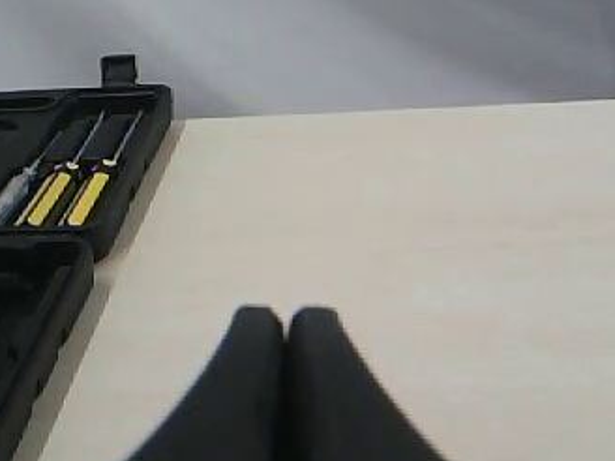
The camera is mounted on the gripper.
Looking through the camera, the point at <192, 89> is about 92.6 centimeters away.
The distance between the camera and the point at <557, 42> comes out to 89.4 centimeters.
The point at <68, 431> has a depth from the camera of 41.5 centimeters.
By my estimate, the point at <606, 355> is 44.2 centimeters from the camera.
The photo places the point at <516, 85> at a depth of 91.9 centimeters.
